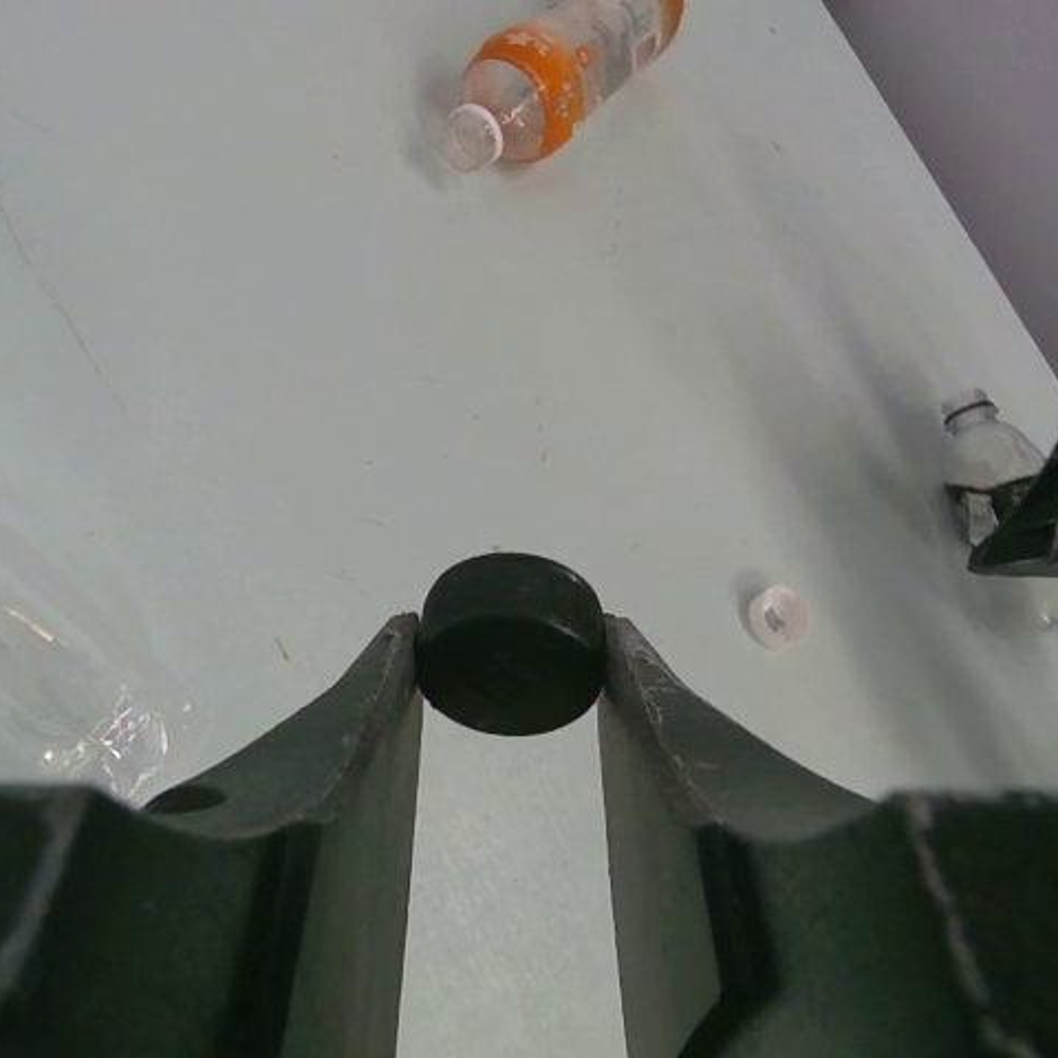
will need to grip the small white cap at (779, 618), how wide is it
33 millimeters

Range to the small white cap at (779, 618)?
435 millimeters

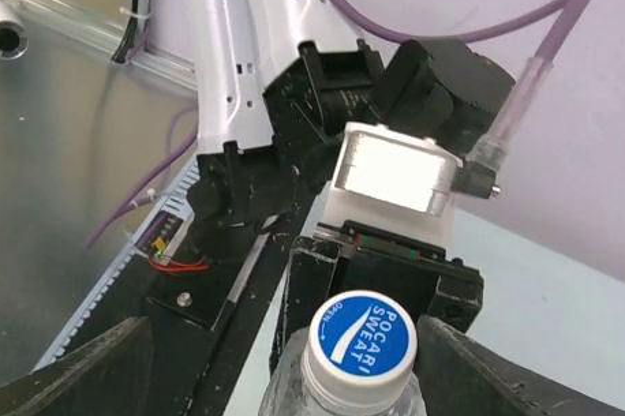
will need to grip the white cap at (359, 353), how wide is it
28 millimeters

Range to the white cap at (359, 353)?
140 millimeters

